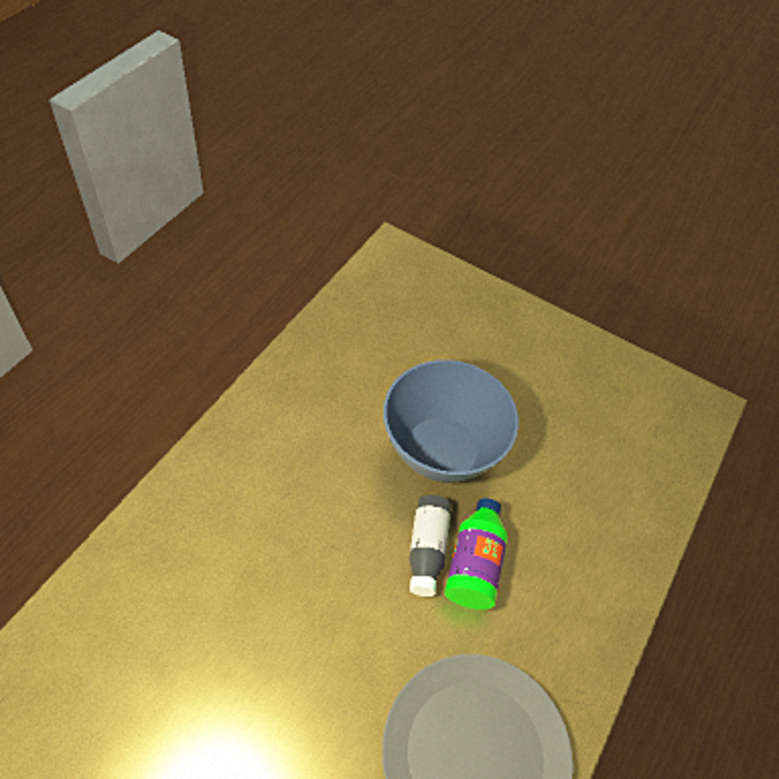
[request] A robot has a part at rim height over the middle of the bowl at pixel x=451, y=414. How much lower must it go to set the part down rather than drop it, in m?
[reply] 0.083
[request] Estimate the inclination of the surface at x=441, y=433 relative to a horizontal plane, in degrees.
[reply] 0
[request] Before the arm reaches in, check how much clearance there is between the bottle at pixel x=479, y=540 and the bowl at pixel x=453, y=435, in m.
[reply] 0.028
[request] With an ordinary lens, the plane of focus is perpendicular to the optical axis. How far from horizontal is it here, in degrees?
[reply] 35
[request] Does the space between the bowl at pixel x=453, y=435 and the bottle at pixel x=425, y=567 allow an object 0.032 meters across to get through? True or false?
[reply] False.
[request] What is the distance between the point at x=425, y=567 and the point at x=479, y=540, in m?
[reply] 0.071
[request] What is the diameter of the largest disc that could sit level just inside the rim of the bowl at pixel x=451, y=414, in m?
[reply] 0.162
